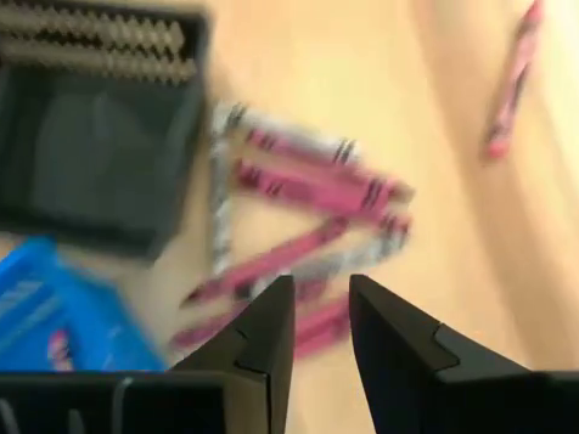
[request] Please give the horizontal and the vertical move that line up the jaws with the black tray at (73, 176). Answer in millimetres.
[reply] Shift it 131 millimetres to the left and 3 millimetres up.
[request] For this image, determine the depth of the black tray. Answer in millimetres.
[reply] Looks like 217 millimetres.
